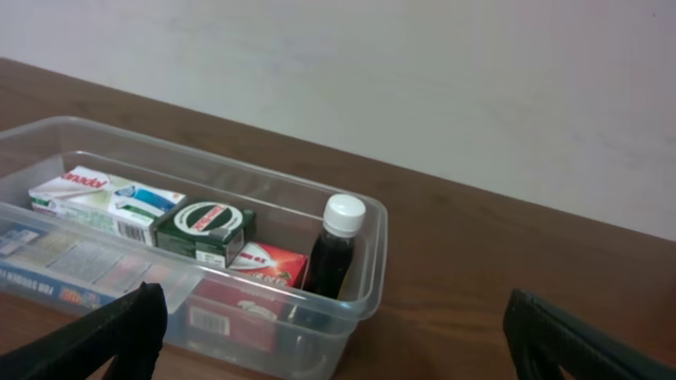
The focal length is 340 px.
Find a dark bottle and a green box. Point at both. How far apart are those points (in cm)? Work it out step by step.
Dark bottle: at (332, 254), depth: about 25.9 cm
Green box: at (207, 231), depth: about 27.7 cm
Difference in the image plane: about 10.2 cm
Depth difference = 27.7 - 25.9 = 1.8 cm
Total distance = sqrt(difference in the image plane^2 + depth difference^2) = sqrt(10.2^2 + 1.8^2) = 10.4 cm
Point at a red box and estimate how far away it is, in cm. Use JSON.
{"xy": [266, 262], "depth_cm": 29.2}
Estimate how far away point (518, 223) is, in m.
0.531
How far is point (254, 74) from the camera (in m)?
0.597
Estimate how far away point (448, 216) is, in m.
0.502
